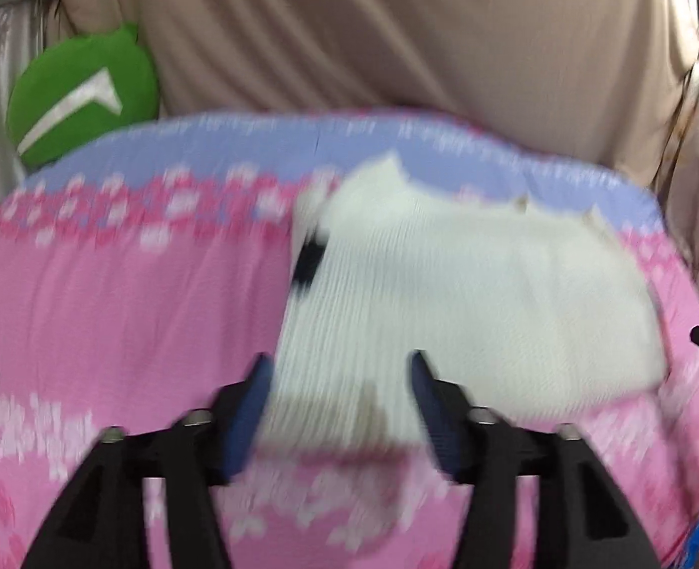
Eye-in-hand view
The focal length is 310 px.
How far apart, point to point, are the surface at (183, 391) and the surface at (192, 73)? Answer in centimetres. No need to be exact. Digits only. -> 56
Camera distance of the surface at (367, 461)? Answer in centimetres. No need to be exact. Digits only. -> 17
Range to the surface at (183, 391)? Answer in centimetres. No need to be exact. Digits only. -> 18
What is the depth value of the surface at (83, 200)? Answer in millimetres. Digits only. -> 285
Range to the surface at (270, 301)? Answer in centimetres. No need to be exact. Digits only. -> 24
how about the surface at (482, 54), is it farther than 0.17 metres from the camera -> Yes.
